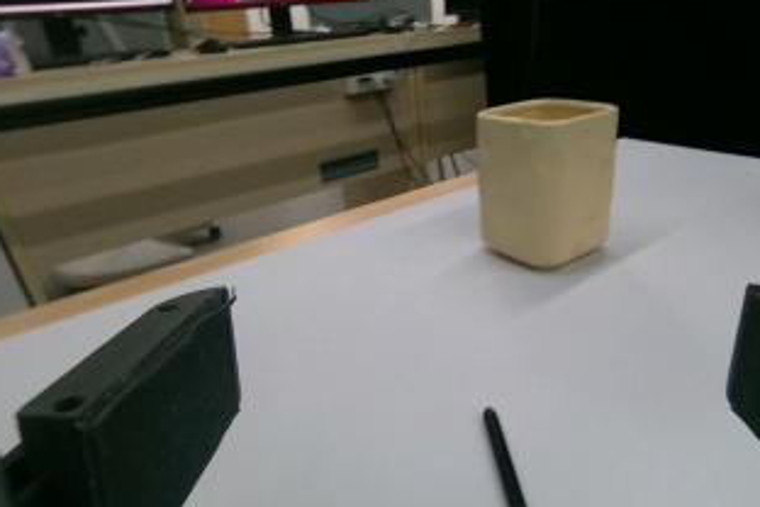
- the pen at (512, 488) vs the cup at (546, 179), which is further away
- The cup.
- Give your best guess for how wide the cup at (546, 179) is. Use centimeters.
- 9.8 cm.
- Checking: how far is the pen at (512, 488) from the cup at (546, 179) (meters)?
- 0.212 m.
